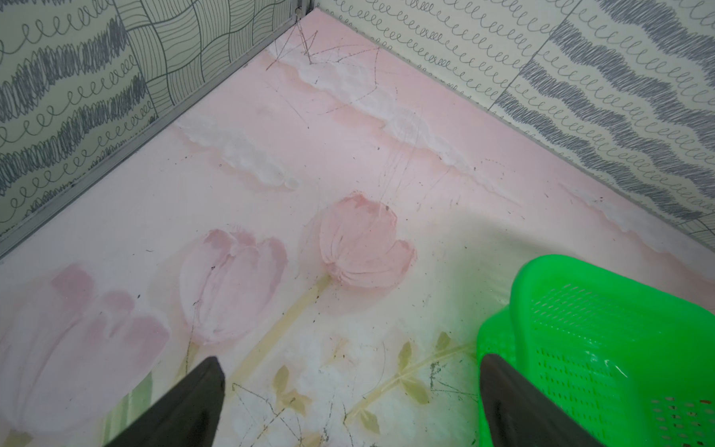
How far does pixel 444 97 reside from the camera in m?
0.455

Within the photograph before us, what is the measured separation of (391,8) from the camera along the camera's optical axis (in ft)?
1.482

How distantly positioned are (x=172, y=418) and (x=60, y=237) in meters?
0.252

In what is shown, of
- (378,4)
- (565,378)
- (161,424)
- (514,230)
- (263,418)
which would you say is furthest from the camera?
(378,4)

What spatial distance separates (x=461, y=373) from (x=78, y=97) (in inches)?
17.29

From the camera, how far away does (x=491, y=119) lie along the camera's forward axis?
0.466 meters

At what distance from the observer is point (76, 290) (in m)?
0.207

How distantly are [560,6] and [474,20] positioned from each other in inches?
4.28

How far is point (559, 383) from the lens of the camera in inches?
11.29

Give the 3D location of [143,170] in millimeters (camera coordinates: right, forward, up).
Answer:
(-212, 259, 49)

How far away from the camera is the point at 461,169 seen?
0.393 meters

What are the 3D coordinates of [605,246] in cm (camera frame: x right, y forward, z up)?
(37.3, 41.0, -3.2)

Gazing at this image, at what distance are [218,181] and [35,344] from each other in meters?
0.174

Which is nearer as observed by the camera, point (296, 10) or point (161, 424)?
point (161, 424)

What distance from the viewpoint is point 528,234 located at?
1.229ft

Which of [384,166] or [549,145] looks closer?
[384,166]

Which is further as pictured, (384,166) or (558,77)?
(558,77)

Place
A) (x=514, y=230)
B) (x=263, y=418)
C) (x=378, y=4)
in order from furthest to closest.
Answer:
(x=378, y=4) > (x=514, y=230) > (x=263, y=418)

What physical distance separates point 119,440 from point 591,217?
0.565m

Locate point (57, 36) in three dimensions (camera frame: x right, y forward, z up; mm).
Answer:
(-243, 207, 141)

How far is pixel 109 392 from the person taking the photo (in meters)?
0.188

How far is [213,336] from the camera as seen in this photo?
0.220 metres

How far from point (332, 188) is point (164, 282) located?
0.601 ft
